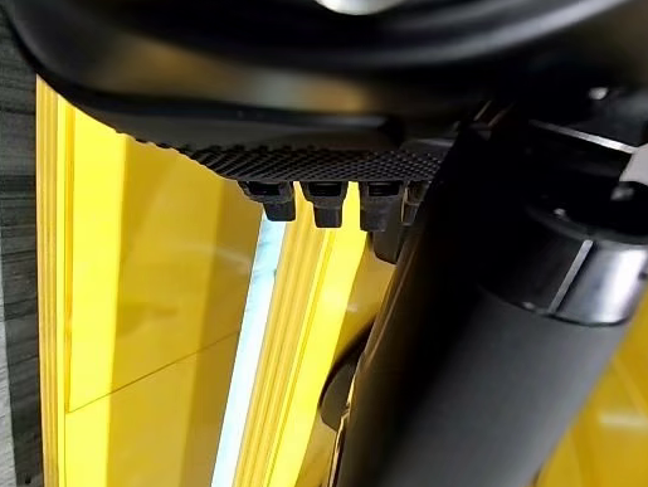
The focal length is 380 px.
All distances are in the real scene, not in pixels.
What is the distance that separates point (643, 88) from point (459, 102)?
0.079ft

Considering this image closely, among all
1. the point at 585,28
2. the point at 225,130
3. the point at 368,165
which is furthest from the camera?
the point at 368,165

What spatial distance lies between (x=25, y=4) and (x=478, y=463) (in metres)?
0.091

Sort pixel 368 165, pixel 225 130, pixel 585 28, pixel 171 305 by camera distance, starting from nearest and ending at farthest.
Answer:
pixel 585 28 < pixel 225 130 < pixel 368 165 < pixel 171 305

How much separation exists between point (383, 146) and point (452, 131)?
12 millimetres

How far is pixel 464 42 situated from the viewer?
4.4 centimetres

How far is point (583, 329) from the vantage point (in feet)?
0.161

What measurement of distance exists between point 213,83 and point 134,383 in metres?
0.877

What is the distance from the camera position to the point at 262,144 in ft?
0.223

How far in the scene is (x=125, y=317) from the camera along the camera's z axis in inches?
28.18

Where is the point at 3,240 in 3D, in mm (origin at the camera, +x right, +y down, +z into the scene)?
(-543, -3, 694)

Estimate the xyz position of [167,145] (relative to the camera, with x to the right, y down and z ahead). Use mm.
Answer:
(-29, -18, 75)

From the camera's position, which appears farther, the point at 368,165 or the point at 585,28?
the point at 368,165

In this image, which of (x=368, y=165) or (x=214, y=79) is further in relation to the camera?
(x=368, y=165)

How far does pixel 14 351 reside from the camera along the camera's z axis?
772mm

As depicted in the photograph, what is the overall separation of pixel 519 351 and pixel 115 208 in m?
0.674

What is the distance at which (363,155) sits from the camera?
0.272ft

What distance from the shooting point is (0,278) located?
0.710m

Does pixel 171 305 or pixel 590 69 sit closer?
pixel 590 69

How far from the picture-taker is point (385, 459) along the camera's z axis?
0.224 feet

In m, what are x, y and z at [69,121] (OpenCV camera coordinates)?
(-0.327, -0.157, 0.527)

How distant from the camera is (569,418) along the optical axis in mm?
58

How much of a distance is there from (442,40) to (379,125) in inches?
0.61
